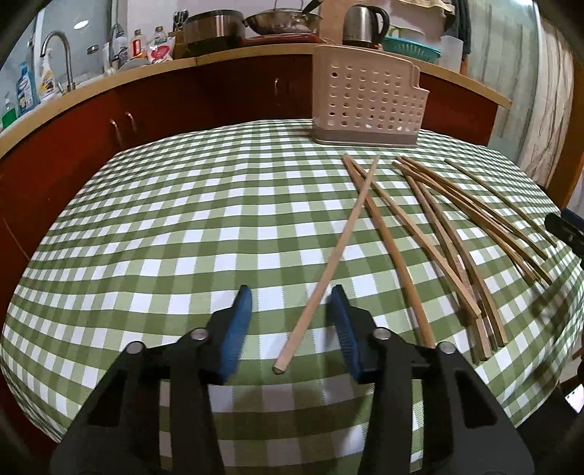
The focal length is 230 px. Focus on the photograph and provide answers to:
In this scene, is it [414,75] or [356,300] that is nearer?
[356,300]

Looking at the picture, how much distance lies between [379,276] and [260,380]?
9.7 centimetres

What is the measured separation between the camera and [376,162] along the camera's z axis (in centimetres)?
26.5

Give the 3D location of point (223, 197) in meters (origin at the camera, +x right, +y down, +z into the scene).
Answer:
(-0.066, -0.037, 0.207)

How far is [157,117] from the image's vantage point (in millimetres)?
546

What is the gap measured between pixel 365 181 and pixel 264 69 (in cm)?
65.2

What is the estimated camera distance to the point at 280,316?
121 mm

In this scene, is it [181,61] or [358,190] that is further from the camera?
[181,61]

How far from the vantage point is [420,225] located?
17.9cm

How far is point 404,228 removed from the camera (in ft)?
0.58

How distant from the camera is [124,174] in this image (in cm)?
26.8

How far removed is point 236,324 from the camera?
9.0cm

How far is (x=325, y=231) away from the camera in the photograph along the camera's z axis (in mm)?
173

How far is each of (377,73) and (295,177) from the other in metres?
0.20

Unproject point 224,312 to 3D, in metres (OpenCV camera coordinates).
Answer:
(-0.030, 0.034, 0.093)

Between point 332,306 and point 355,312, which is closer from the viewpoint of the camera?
point 355,312

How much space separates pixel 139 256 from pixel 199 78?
2.744 feet

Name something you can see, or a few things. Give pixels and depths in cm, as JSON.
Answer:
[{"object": "desk", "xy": [164, 227], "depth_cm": 17.6}]
